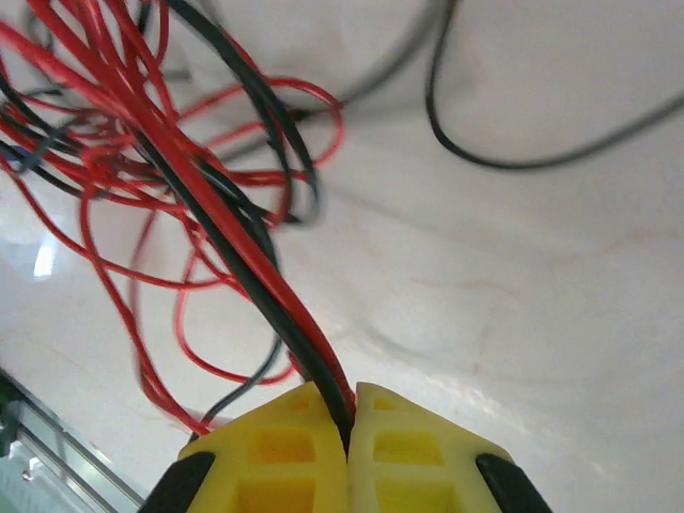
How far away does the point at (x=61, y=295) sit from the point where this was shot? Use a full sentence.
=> The camera is separated from the point at (x=61, y=295) by 299 mm.
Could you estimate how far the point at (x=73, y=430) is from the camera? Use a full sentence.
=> The point at (x=73, y=430) sits 318 mm from the camera.
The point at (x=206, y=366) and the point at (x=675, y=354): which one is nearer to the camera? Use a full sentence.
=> Of the point at (x=206, y=366) and the point at (x=675, y=354), the shallower in depth is the point at (x=675, y=354).
